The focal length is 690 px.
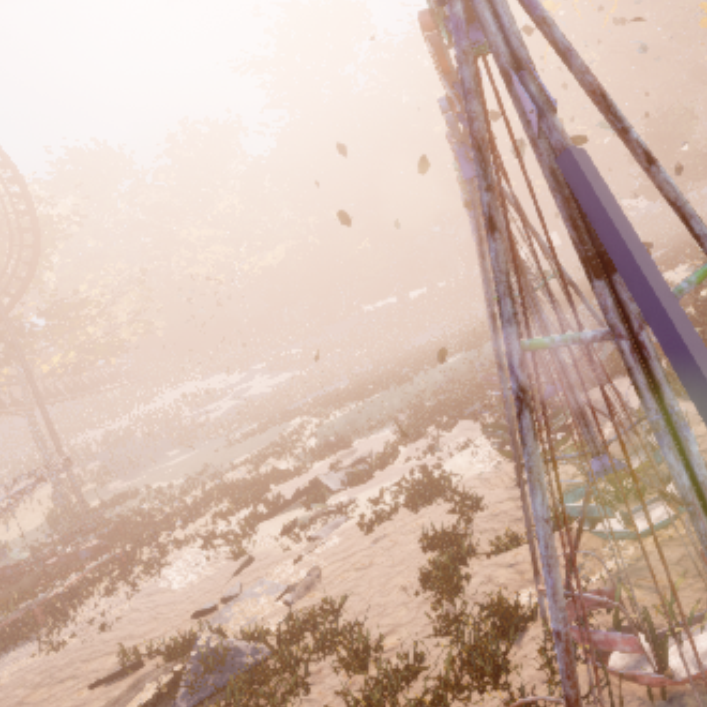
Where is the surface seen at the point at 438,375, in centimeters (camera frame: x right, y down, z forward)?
(446, 100, 3500)

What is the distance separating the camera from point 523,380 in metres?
3.02

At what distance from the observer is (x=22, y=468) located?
2440 inches

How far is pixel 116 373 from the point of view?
193ft

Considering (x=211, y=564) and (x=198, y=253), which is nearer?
(x=211, y=564)

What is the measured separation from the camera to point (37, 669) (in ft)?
58.6

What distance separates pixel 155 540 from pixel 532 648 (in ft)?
67.3

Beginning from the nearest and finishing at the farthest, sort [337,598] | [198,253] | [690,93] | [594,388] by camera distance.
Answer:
[337,598] < [594,388] < [690,93] < [198,253]

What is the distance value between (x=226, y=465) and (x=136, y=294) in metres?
16.9

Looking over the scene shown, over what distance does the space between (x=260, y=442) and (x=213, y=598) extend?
22178 mm

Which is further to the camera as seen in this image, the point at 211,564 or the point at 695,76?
the point at 695,76

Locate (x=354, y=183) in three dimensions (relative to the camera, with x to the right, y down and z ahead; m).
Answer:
(0.40, -19.92, 78.52)

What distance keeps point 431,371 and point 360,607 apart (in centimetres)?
2273

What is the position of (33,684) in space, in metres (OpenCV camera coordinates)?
(-6.55, 6.85, 17.17)

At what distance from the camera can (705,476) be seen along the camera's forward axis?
2.92 meters

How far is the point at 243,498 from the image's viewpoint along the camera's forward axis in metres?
25.8

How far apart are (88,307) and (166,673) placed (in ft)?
127

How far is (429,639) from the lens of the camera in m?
10.6

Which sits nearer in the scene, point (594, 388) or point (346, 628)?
point (346, 628)

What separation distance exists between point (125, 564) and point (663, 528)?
1894 cm

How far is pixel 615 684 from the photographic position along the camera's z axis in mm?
7519

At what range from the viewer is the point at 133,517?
34071 mm

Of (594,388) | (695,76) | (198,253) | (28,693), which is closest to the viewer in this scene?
(28,693)
